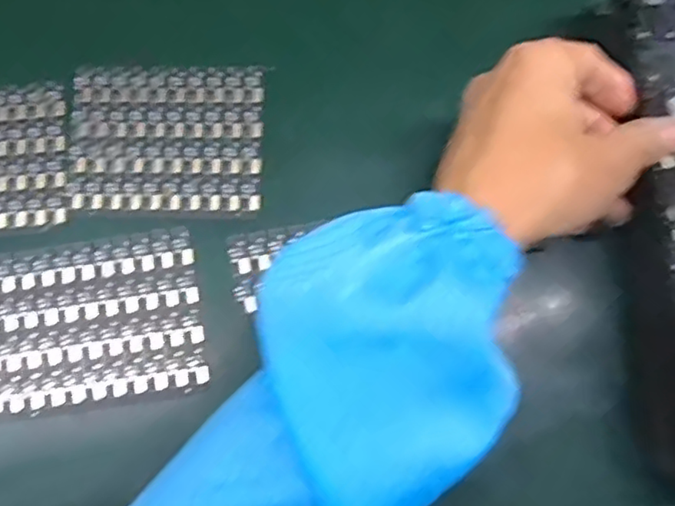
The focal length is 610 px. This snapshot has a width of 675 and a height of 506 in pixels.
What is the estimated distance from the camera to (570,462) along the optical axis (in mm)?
297

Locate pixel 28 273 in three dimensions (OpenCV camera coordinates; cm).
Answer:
(-15.8, 1.0, 30.0)

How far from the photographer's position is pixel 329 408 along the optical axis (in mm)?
209

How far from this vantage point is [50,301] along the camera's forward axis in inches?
11.66

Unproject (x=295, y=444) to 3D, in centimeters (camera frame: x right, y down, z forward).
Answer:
(-1.5, 6.6, 20.8)

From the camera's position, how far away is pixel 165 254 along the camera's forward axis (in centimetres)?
30.6

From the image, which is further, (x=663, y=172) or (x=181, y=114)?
(x=181, y=114)

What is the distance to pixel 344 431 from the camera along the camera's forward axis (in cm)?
20.8

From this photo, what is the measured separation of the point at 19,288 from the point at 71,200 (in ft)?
0.172

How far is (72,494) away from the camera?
0.280m

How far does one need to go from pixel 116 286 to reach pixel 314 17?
0.180m

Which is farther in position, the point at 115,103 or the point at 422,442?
the point at 115,103

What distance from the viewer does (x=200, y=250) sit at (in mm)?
308

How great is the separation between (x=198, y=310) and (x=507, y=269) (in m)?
0.151

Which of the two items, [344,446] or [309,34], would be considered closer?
[344,446]

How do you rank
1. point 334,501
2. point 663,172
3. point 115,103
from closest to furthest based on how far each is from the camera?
point 334,501
point 663,172
point 115,103

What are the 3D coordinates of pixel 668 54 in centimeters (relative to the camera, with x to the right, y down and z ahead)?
(15.3, -9.1, 30.8)

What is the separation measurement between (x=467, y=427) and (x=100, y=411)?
17.6 centimetres

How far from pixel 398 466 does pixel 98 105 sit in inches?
9.53

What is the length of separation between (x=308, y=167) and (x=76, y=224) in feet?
0.407

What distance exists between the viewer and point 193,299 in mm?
302

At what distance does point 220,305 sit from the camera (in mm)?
302

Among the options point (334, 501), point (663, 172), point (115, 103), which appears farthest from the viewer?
point (115, 103)
